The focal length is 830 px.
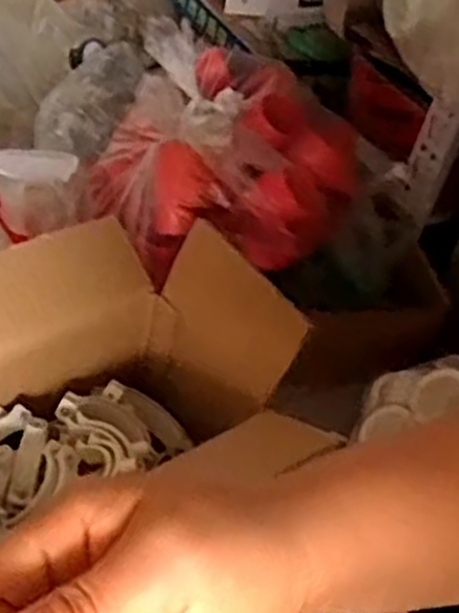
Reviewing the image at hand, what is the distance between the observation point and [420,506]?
0.900 ft

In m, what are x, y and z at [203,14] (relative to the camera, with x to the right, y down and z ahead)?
(-0.047, -0.500, 1.442)

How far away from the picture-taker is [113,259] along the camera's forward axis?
791mm

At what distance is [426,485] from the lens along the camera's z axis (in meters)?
0.281

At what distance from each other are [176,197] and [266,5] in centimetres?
48.5

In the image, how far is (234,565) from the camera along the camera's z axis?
233 mm

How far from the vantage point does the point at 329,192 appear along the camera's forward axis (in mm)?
987

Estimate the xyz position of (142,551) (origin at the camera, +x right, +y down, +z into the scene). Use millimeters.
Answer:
(-24, 67, 222)

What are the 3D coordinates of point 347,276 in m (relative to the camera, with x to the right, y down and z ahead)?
(0.151, -0.039, 1.095)

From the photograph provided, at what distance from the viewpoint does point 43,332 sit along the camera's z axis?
2.508 ft

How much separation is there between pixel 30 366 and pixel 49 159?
0.280 metres

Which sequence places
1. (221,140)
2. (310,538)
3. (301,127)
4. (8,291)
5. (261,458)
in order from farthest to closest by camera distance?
(301,127) → (221,140) → (8,291) → (261,458) → (310,538)

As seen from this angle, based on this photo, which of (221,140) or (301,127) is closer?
(221,140)

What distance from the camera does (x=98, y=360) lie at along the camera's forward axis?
822 mm

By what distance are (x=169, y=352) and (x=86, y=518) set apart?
2.009 ft

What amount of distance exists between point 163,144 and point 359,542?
0.706 meters

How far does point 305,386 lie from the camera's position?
3.314 ft

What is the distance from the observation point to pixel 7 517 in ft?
2.306

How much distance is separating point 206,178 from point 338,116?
0.380m

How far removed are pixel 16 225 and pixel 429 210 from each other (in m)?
0.536

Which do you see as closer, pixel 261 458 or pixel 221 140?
pixel 261 458

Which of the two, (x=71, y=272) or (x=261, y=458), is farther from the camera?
(x=71, y=272)

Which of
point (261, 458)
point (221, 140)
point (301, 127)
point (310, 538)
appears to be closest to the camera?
point (310, 538)
